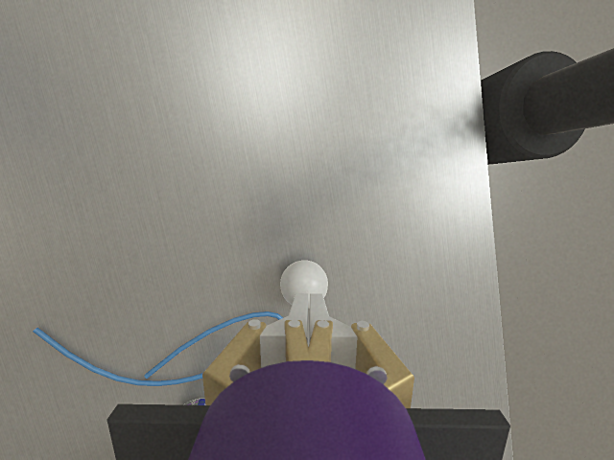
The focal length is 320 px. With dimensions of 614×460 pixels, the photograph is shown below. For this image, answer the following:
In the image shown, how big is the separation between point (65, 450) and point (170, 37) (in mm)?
358

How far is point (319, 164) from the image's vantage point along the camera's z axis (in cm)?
27.2

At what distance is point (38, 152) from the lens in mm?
242

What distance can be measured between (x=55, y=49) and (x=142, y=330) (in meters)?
0.23

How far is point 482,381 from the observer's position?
0.32 meters

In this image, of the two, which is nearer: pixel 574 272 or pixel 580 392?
pixel 574 272

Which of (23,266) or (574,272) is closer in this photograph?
(23,266)

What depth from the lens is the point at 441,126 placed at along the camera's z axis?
0.924ft

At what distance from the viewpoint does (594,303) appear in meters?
1.05

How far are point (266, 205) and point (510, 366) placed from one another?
45.20 inches

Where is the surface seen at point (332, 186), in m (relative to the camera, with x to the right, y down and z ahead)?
(0.022, -0.038, 0.276)

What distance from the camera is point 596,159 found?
0.98 m

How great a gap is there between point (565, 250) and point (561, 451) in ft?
2.40

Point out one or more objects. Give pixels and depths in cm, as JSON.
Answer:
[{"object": "ball", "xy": [303, 280], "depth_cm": 24.4}]

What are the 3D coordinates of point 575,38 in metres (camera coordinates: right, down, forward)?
(0.784, -0.560, 0.922)

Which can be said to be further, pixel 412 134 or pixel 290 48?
pixel 412 134

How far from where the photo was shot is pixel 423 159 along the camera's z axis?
0.930ft

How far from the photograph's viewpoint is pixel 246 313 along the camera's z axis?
28.0 cm
